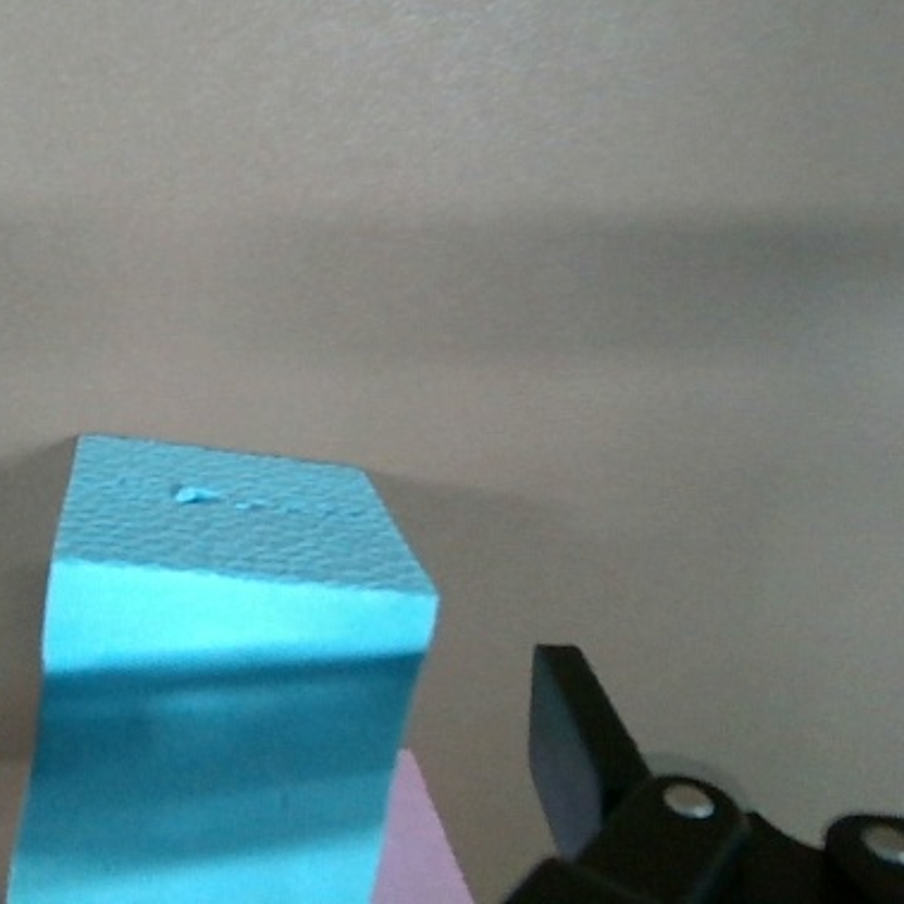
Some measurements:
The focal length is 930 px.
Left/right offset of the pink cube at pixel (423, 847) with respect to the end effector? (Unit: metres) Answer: For the pink cube at pixel (423, 847): 0.031 m right.
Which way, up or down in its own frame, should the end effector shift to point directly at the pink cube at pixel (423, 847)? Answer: For pointing at the pink cube at pixel (423, 847), the required vertical shift in the tool frame is down.
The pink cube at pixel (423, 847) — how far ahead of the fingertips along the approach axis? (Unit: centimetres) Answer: 1.6 cm forward.
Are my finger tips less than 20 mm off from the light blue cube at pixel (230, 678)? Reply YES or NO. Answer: NO
